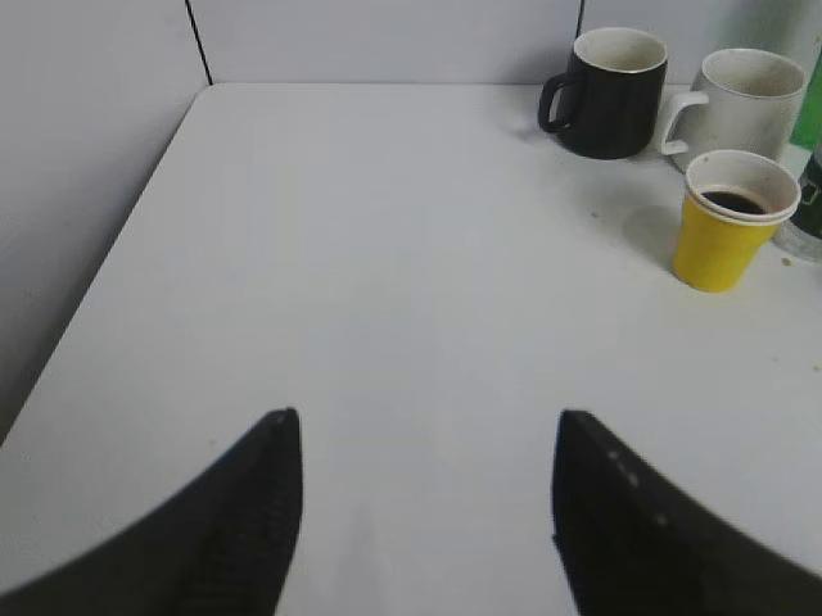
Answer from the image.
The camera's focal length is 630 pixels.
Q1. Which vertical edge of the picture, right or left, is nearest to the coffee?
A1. right

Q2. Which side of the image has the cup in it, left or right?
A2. right

